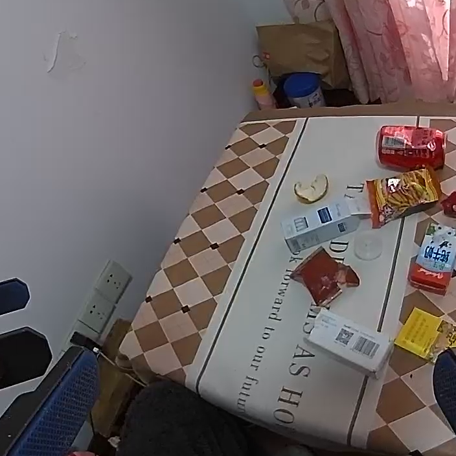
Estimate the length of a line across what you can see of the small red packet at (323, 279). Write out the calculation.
True size ≈ 6.0 cm
Edge pixels: (309, 292), (341, 263)
Size in the image = √((341 − 309)² + (292 − 263)²) = 43 px
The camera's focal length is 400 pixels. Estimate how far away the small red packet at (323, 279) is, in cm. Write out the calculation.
Distance from the camera = focal length × true size ÷ size in the image = 400 × 6.0 ÷ 43 = 55.8 cm
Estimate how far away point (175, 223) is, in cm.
117.0
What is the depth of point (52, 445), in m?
0.074
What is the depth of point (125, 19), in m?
0.866
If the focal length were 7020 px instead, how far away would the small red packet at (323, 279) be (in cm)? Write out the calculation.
Distance from the camera = focal length × true size ÷ size in the image = 7020 × 6.0 ÷ 43 = 979.5 cm
